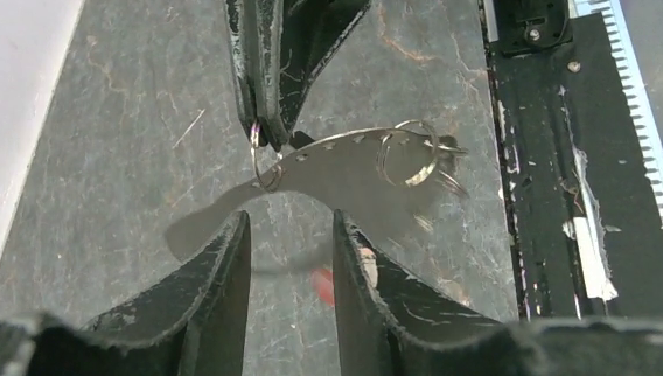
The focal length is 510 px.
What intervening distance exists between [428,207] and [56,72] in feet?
2.344

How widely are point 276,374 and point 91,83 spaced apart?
0.579 metres

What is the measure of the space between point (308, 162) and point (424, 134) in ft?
0.441

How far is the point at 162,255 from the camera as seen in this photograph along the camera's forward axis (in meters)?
0.609

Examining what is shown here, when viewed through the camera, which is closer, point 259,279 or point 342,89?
point 259,279

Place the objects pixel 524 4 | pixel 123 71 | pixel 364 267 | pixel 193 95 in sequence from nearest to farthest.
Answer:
pixel 364 267, pixel 524 4, pixel 193 95, pixel 123 71

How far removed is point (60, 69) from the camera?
0.858m

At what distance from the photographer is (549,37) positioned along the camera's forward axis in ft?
1.720

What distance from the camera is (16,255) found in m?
0.707

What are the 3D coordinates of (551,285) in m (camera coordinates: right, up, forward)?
(0.186, -0.082, 0.447)

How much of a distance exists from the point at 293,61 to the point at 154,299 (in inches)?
3.48

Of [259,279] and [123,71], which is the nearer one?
[259,279]

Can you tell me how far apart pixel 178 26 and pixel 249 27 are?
709mm

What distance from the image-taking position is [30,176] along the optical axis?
76.5 centimetres

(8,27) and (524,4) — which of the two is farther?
(8,27)

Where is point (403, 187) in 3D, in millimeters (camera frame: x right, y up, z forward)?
(73, 1, 530)

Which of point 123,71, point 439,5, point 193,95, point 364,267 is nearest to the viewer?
point 364,267

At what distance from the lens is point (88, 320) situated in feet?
2.007

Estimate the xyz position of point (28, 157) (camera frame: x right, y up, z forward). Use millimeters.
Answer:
(-495, 50, 787)

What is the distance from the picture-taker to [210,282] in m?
0.093

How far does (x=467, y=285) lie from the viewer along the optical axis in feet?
1.549

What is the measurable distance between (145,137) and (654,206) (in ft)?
1.980

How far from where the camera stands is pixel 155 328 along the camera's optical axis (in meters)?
0.071
